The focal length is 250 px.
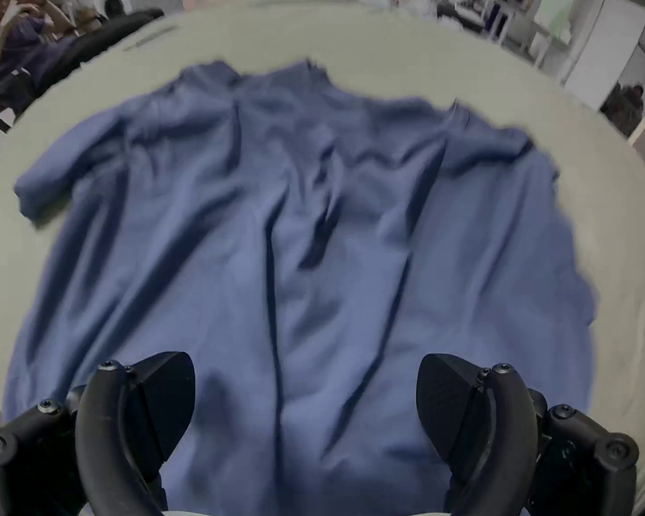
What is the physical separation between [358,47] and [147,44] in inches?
15.10

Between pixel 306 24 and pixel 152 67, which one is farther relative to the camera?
pixel 306 24

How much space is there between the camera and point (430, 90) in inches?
8.95

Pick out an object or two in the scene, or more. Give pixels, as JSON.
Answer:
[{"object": "shirt", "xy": [294, 247]}]

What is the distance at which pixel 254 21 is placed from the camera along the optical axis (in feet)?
0.998

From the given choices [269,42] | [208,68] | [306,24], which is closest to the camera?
[208,68]

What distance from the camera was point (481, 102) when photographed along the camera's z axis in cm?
23.5

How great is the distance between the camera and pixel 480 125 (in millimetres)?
215

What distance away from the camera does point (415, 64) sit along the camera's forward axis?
0.257 metres

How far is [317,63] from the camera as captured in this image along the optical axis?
9.08 inches

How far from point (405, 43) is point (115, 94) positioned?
42.7cm

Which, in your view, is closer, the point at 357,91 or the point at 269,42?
the point at 357,91

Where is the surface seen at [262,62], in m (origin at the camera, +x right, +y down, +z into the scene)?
(-0.066, -0.222, 0.227)

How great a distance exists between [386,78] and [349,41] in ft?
0.398

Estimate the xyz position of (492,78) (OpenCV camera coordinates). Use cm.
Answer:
(28.6, -28.4, 28.6)

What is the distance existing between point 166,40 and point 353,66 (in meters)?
0.352

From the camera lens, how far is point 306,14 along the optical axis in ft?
1.089

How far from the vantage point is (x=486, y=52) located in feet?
1.202
